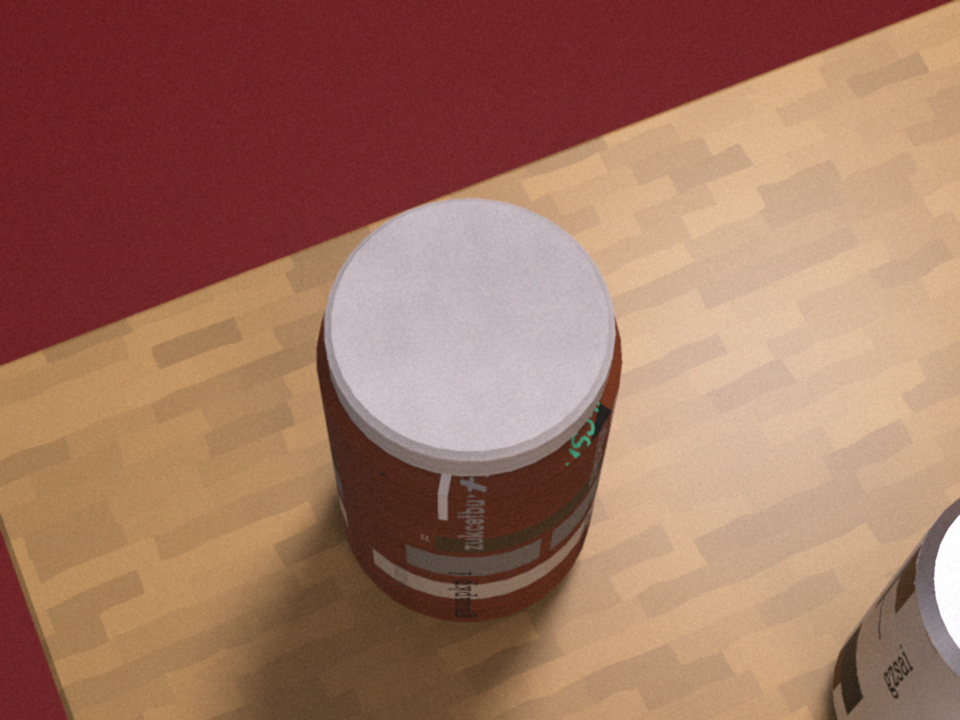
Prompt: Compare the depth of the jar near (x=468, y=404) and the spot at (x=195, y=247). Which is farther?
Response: the spot at (x=195, y=247)

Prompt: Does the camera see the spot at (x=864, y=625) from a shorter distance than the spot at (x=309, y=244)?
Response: yes

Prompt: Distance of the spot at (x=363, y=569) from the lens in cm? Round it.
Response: approximately 58 centimetres

